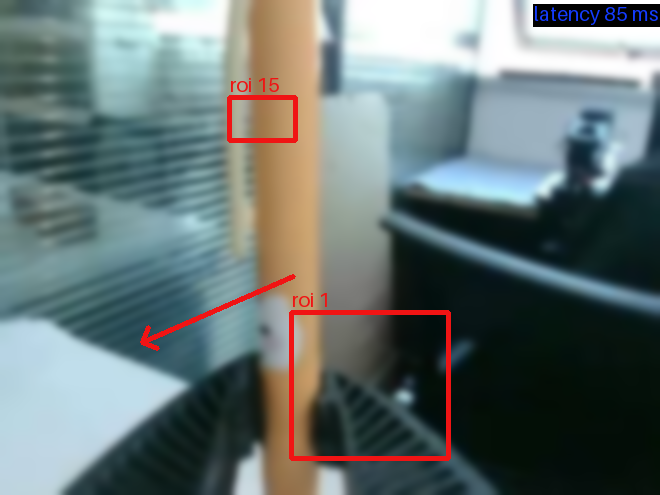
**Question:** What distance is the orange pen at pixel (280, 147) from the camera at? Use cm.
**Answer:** 10.1 cm, roughly.

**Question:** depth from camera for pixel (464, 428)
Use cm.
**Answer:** It's 76.1 cm away.

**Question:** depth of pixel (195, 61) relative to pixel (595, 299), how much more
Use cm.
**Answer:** Pixel (195, 61) is 43.0 cm farther back.

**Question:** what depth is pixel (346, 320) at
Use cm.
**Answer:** Roughly 144.5 cm from the viewpoint.

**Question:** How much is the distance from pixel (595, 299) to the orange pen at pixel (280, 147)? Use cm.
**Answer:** Best guess: 53.6 cm.

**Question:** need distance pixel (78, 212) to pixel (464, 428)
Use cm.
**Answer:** Just about 57.7 cm.

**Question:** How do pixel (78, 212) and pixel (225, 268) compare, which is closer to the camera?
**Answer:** Looks like pixel (78, 212).

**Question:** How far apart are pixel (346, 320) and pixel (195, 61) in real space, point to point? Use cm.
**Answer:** Roughly 67.8 cm.

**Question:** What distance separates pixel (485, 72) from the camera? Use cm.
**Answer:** That's 200.6 cm.

